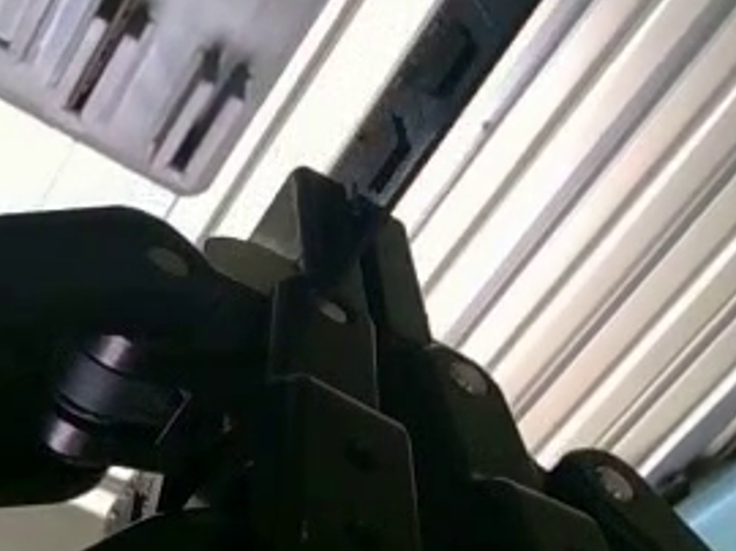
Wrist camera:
**Question:** What depth would a depth sensor at the camera report for the point at (x=36, y=241) in inches?
**Answer:** about 4.0 in

**Question:** How much depth separates the point at (x=546, y=475) from the point at (x=124, y=151) in inches?
**Answer:** about 9.0 in

**Question:** Which of the point at (x=432, y=413) and the point at (x=268, y=36) is at the greater distance from the camera?
**Answer:** the point at (x=268, y=36)

